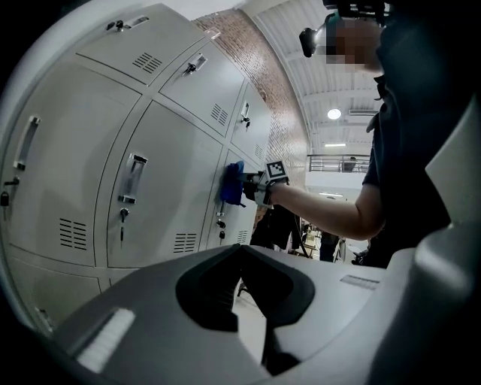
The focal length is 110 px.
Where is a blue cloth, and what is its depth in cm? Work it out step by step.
Location: (231, 189)
Edges: (231, 163), (232, 204)
Apparent size = √((232 − 231)² + (204 − 163)²) = 41 px
True size ≈ 14.7 cm
Depth = focal length × true size ÷ apparent size = 110 × 14.7 ÷ 41 = 39.4 cm
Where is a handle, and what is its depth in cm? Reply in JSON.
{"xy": [136, 162], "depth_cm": 19.7}
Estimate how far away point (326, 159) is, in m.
4.398
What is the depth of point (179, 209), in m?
0.288
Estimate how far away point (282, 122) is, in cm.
222.8
